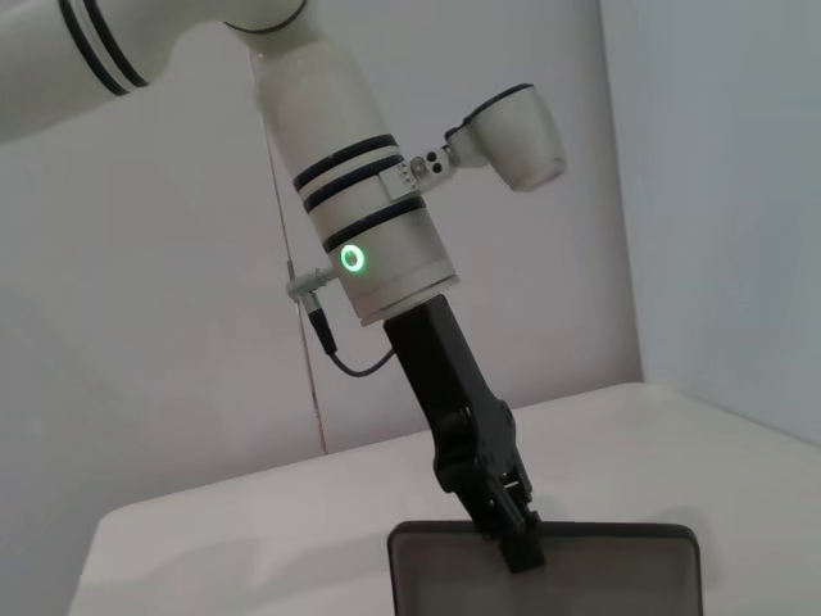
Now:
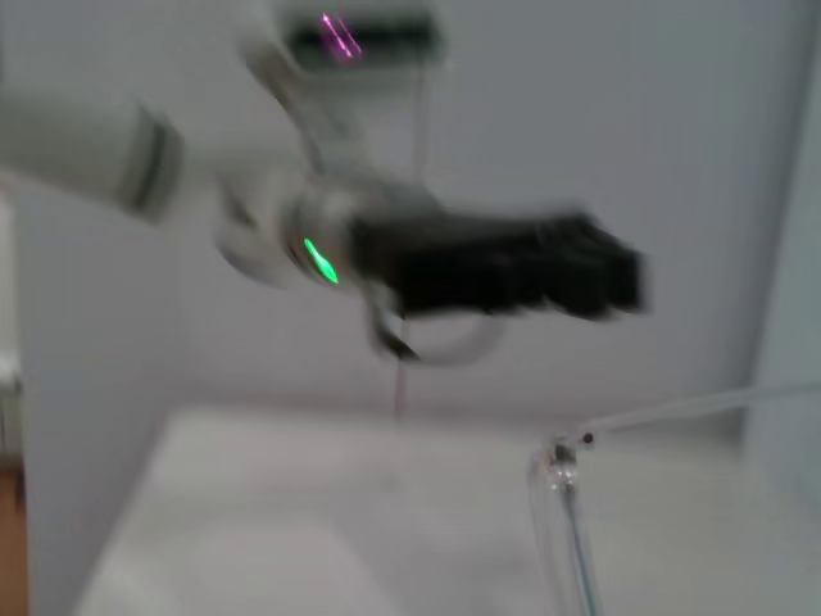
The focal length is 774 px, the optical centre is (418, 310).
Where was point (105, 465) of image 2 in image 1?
[40, 573]
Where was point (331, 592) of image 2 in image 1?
[292, 596]
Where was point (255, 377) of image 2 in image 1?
[166, 437]
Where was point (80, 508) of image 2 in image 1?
out of view
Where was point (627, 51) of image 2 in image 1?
[419, 27]
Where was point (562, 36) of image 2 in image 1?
[355, 29]
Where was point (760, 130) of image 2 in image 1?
[558, 66]
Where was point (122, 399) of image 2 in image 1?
[36, 502]
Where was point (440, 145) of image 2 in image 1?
[275, 159]
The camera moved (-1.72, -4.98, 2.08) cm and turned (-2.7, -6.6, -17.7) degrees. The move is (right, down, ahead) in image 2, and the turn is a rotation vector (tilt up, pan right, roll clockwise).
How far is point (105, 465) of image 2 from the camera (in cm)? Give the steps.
In image 1: (40, 573)
Lens distortion: small
Without the rotation = (40, 573) rotated by (2.7, 6.6, 17.7) degrees = (96, 416)
Parallax in y = 416 − 465 = -49 px
Pixels from centre = 416 − 310 = 106 px
Depth = (focal length × move down − pixels from centre × move ahead) / parallax = (774 × (-4.98) − 106 × 2.08) / (-49) = (-3854.52 − 220.48) / (-49) = -4075 / (-49) = 83.2 cm
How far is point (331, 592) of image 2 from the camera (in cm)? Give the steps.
In image 1: (292, 596)
Lens distortion: small
Without the rotation = (292, 596) rotated by (2.7, 6.6, 17.7) degrees = (310, 515)
Parallax in y = 515 − 592 = -77 px
Pixels from centre = 515 − 310 = 205 px
Depth = (focal length × move down − pixels from centre × move ahead) / parallax = (774 × (-4.98) − 205 × 2.08) / (-77) = (-3854.52 − 426.4) / (-77) = -4280.92 / (-77) = 55.6 cm
